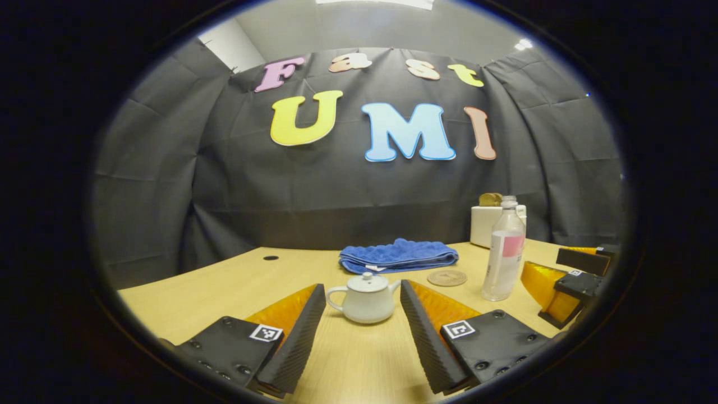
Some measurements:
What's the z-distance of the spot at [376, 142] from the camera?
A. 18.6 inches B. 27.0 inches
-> B
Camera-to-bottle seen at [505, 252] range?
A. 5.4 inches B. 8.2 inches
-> B
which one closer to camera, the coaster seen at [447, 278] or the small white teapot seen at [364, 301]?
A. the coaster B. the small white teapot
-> B
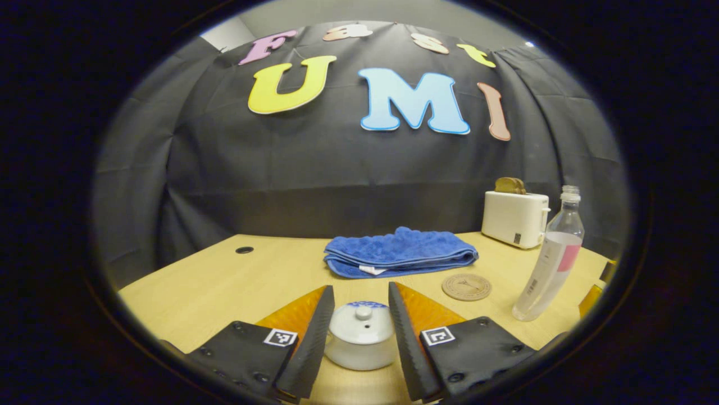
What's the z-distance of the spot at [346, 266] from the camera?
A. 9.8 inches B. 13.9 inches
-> B
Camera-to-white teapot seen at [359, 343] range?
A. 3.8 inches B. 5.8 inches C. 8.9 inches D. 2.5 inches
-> A
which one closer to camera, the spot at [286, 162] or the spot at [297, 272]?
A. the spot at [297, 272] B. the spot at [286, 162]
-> A
